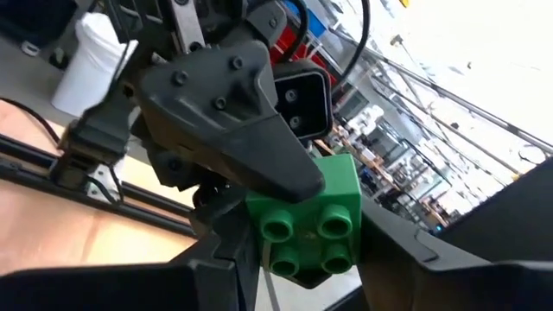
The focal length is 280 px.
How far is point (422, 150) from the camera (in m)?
4.642
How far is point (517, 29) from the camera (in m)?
3.162
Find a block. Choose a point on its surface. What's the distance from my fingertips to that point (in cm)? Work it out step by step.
Where the fingertips would meet: at (304, 204), depth ≈ 10.9 cm
Block: at (308, 219), depth ≈ 8.1 cm
Ahead = object depth − fingertip depth = 8.1 − 10.9 = -2.8 cm
Right of the fingertips ≈ -0.2 cm
Down from the fingertips ≈ 0.0 cm
Straight-line distance = √(ahead² + right² + down²) = √((-2.8)² + (-0.2)² + 0.0²) = 2.8 cm
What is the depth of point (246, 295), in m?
0.073
